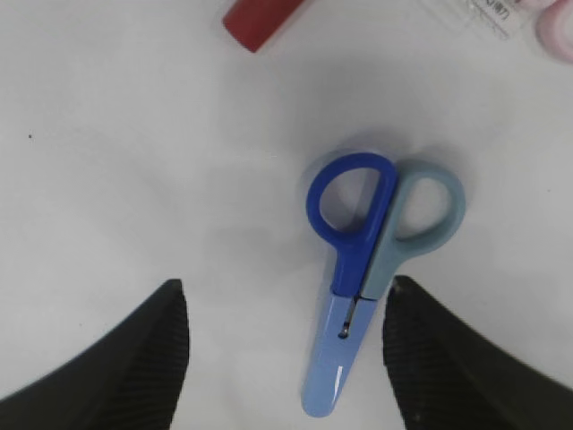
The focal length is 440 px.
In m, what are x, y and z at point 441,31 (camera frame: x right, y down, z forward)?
(0.044, -0.048, 0.126)

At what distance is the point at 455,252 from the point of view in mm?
162

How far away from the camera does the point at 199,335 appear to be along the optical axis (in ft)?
0.589

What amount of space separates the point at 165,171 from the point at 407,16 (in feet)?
0.290

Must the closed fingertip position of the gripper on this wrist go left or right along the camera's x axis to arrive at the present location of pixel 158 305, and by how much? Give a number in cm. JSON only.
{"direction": "left", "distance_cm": 2.8}

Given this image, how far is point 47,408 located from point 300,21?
10.8 centimetres

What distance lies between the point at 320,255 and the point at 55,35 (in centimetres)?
11.0

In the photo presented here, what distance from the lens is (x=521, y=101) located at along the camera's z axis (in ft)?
0.445

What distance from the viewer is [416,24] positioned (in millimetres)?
125

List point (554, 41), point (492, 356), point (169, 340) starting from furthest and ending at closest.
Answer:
point (554, 41)
point (169, 340)
point (492, 356)

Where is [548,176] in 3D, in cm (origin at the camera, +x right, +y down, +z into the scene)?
(8.7, -0.7, 14.8)

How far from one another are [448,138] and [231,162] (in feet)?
0.231

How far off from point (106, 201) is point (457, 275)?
0.130 metres

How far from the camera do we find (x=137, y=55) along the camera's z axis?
12.9cm

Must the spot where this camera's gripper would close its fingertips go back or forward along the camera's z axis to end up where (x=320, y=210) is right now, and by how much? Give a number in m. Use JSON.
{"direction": "forward", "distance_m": 0.031}

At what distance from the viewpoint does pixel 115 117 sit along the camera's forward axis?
0.138 m

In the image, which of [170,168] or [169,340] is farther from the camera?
[170,168]

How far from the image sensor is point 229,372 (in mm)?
190

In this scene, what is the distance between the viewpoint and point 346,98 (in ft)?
0.443

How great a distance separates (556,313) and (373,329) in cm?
7.2

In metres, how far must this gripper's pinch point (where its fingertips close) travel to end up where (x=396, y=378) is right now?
0.036

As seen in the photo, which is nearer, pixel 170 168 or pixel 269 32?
pixel 269 32

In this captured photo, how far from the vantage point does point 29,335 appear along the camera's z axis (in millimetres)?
179

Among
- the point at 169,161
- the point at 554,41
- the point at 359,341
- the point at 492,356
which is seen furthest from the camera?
the point at 359,341

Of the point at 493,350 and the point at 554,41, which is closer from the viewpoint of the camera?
the point at 493,350

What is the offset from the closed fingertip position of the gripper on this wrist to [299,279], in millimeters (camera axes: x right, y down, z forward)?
(5, 5, 46)

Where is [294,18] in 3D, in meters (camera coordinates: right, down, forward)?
(0.002, -0.051, 0.125)
